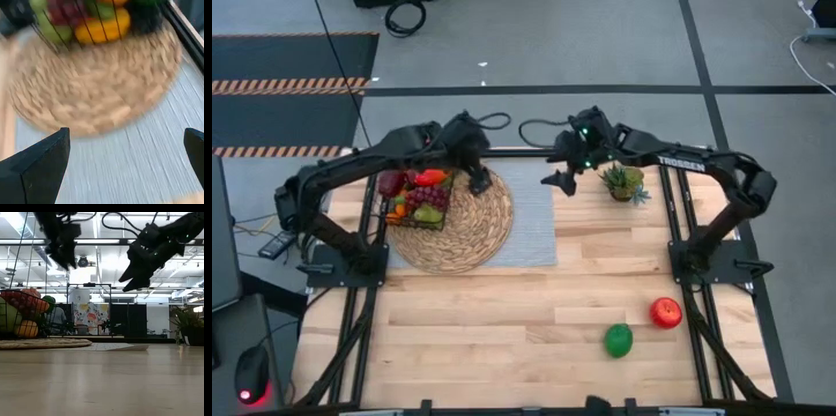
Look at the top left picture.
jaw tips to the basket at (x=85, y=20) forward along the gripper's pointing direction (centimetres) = 26.6
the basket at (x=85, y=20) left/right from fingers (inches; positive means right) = -2.3
